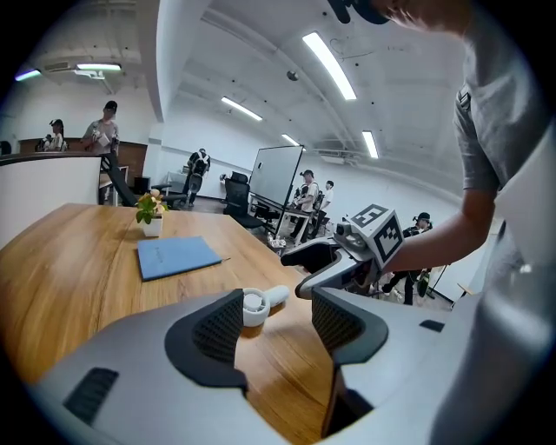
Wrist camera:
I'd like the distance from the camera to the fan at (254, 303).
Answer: 22 cm
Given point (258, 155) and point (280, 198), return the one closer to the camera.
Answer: Point (280, 198)
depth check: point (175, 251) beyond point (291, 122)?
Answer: No
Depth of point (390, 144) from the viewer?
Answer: 297 cm
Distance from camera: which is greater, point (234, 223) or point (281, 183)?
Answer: Point (281, 183)
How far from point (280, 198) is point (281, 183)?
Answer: 22 cm
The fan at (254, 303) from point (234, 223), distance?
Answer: 59 cm
